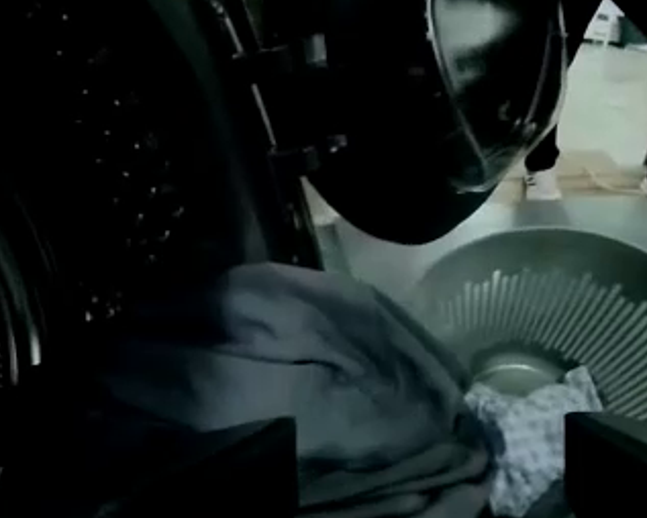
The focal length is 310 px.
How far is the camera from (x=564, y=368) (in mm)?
388

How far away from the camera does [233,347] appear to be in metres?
0.213

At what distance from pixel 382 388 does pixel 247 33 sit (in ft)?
0.840

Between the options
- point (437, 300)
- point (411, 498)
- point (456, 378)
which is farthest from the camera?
point (437, 300)

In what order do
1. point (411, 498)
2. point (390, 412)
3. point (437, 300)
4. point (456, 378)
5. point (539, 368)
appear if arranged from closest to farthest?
point (411, 498) < point (390, 412) < point (456, 378) < point (437, 300) < point (539, 368)

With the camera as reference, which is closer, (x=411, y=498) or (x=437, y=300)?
(x=411, y=498)

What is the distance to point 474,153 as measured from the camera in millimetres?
225

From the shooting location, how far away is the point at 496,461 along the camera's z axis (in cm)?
30.0

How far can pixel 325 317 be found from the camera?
0.223m

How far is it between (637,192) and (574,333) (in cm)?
73.0

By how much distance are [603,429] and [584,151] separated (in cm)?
161.6

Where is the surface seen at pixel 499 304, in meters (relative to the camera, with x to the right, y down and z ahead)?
(0.233, 0.063, 0.367)

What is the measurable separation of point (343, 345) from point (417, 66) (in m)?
0.201

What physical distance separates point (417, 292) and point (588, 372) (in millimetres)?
349

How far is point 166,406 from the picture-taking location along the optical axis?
0.190 metres

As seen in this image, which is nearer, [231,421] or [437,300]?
[231,421]

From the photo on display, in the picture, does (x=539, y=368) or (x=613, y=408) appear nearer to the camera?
(x=613, y=408)

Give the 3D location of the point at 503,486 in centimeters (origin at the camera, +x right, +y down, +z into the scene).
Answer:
(20.2, 29.1, 28.5)

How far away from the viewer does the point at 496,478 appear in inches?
11.53

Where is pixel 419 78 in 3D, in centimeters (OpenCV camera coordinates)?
(5.7, -12.3, 18.6)

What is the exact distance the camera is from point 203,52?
0.504 ft

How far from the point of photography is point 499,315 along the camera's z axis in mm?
384

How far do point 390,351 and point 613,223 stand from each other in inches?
31.31
